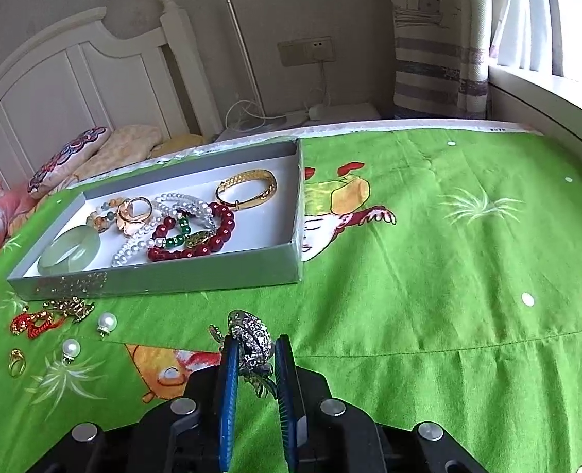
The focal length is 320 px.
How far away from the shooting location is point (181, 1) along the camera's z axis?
0.816 m

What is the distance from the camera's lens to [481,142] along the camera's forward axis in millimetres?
320

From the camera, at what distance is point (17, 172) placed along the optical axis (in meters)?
1.224

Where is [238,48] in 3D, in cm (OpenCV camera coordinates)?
(-15.7, -64.2, 93.0)

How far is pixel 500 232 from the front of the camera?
198mm

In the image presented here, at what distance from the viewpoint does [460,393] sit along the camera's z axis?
0.391 feet

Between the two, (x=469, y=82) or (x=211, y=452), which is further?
(x=469, y=82)

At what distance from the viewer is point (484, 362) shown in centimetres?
12.8

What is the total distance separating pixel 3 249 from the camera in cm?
33.6

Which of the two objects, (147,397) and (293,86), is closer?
(147,397)

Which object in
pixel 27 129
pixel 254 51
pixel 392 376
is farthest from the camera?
pixel 27 129

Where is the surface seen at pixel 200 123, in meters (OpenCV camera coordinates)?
(-0.314, -0.410, 1.058)

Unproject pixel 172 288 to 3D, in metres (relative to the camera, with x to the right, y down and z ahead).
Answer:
(-0.081, 0.035, 0.206)

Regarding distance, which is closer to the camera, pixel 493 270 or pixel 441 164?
pixel 493 270

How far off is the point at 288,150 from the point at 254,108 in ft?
2.529

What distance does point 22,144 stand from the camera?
1125 mm

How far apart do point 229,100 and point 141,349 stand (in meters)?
1.036

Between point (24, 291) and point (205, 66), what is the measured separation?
3.245 ft

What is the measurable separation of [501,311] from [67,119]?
1510 mm

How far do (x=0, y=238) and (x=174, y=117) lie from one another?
0.821 metres

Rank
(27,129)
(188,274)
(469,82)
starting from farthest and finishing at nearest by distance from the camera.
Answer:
(27,129) → (469,82) → (188,274)

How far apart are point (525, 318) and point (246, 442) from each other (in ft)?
0.532

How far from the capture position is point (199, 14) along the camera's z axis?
0.854 meters
